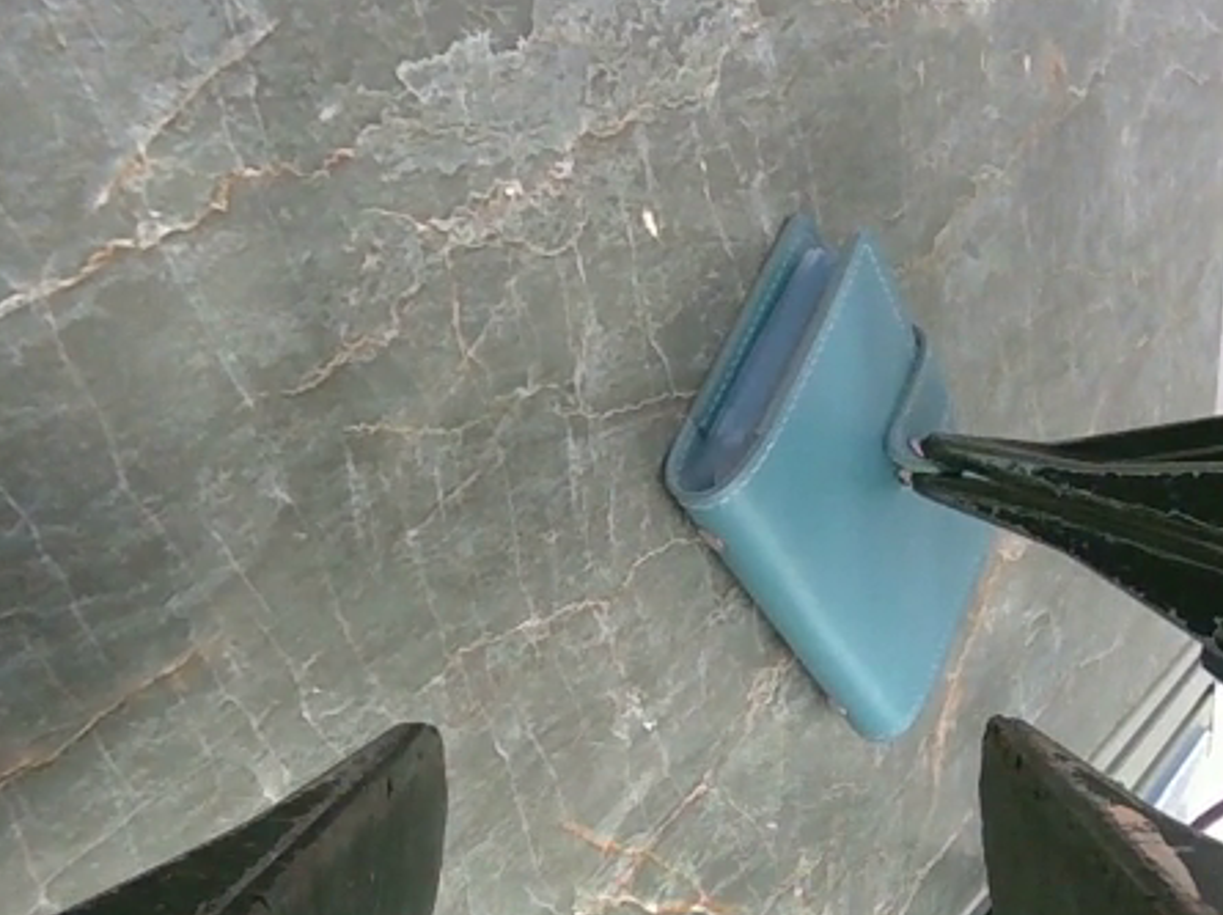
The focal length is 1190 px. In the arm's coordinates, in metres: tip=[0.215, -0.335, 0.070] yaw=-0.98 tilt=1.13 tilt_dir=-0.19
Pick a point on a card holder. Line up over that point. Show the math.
Card holder: at (853, 559)
Spot straight below the gripper: (382, 685)
Error right in the image ~ 0.115 m
Error up in the image ~ 0.007 m
Image right, in the arm's axes = (cos(yaw), sin(yaw)) = (cos(-0.98), sin(-0.98)) = (0.557, -0.830)
Image up, in the arm's axes = (-sin(yaw), cos(yaw)) = (0.830, 0.557)
Move = error right * image right + error up * image up = 0.115 * (0.557, -0.830) + 0.007 * (0.830, 0.557) = (0.070, -0.092) m
Target = tip + move = (0.215, -0.335) + (0.070, -0.092) = (0.285, -0.427) m
Length of the move = sqrt(0.070**2 + (-0.092)**2) = 0.116 m
Lined up to begin with (within 0.02 m)? 0.116 >= 0.02, so no
